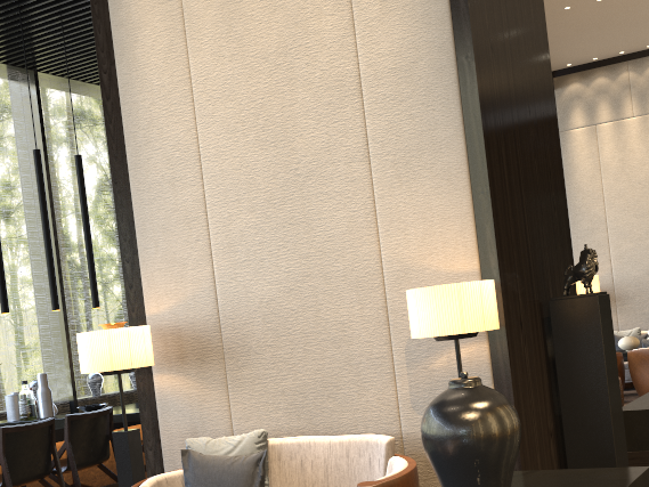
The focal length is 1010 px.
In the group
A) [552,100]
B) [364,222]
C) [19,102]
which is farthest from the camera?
[19,102]

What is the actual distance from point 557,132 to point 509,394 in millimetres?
1783

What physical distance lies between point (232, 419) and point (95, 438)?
2074 mm

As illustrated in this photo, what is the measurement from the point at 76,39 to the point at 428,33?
16.9 ft

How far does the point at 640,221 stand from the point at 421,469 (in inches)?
357

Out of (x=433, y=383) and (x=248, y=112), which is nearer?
(x=433, y=383)

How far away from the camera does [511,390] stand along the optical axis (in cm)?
444

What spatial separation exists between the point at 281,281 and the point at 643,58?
9295 millimetres

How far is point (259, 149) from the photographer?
511 cm

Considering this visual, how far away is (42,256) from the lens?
376 inches

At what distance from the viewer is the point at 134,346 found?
5030 mm

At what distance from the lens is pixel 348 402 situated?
485 centimetres

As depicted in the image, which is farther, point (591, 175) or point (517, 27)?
point (591, 175)

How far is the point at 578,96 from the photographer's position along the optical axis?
1332 centimetres

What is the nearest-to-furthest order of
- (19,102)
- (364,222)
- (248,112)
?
1. (364,222)
2. (248,112)
3. (19,102)

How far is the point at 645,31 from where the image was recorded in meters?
12.0

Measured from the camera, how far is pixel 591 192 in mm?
13212

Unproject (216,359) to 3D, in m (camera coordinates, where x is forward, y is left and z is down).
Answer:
(5.22, 0.56, 0.61)

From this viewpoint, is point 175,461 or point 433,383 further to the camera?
point 175,461

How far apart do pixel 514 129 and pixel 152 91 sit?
1.91 metres

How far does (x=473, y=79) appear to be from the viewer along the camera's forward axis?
14.9 feet

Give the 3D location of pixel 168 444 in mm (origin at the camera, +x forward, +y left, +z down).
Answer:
(5371, 844, 1081)

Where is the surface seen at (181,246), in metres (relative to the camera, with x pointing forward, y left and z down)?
(5.34, 0.75, 0.02)
